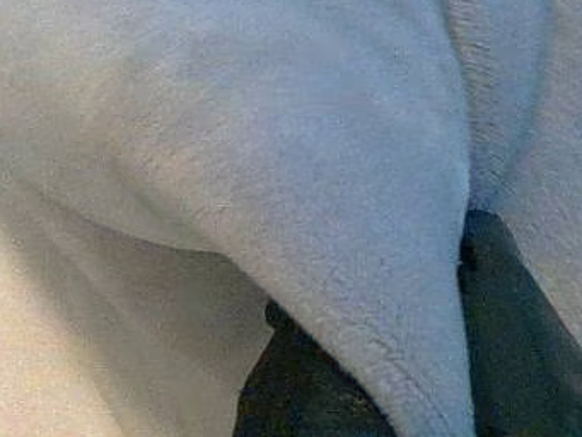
**Which one's nearer, the spot at pixel (466,69) or the spot at pixel (280,340)?**
the spot at pixel (280,340)

**How far does the camera sit from the spot at pixel (330,166)? (Unit: inches)**
2.4 inches

**Could you estimate how far the spot at pixel (144,21) is from the camera? (Unit: inches)**
3.0 inches

**The spot at pixel (570,130) or the spot at pixel (482,378): which one is nearer the camera?**
the spot at pixel (482,378)

**Depth to the spot at pixel (436,89), please. (Unit: inches)**
3.0 inches

